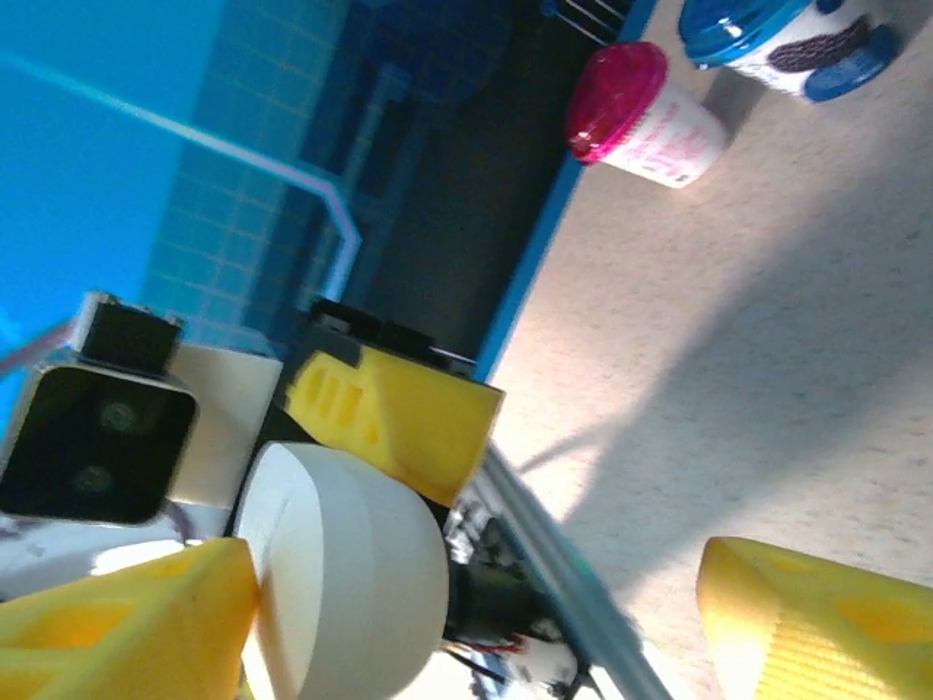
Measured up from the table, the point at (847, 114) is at 0.0 inches.
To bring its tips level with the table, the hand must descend 10.6 inches.
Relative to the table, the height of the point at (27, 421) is 13.8 inches.
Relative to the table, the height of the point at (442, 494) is 10.6 inches.
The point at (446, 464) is 10.6 inches above the table.
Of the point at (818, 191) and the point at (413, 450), the point at (818, 191) is lower.
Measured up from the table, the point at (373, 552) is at 11.2 inches.
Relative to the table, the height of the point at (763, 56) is 2.9 inches.
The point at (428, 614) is 10.8 inches above the table.
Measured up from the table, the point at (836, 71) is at 1.1 inches.
